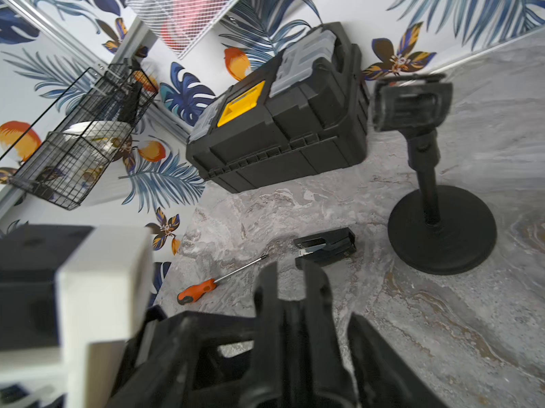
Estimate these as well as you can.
From where the picture was taken, the black stapler at (325, 247) is about 37cm away.
The distance from the camera to the point at (86, 130) is 50cm.
The offset in depth of the point at (173, 261) relative to the point at (141, 277) is 63cm.
From the viewpoint of this photo, the clip at (426, 105) is 16cm away.
The distance from the clip at (426, 105) to the point at (73, 308) is 22cm.
